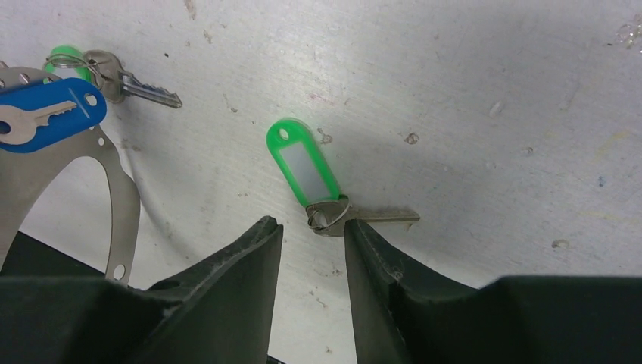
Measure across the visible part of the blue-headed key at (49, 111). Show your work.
True size: about 2.2 cm
Edge pixels: (44, 84), (56, 142)
Apparent size = sqrt((56 - 44)^2 + (142 - 84)^2) = 59 px
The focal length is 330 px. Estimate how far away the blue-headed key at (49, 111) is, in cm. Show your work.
Distance from the camera = focal length * true size / apparent size = 330 * 2.2 / 59 = 12.3 cm
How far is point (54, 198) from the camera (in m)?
0.226
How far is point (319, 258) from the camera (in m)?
0.181
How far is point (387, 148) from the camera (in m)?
0.141
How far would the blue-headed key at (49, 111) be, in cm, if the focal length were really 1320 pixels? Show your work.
Distance from the camera = focal length * true size / apparent size = 1320 * 2.2 / 59 = 49.2 cm
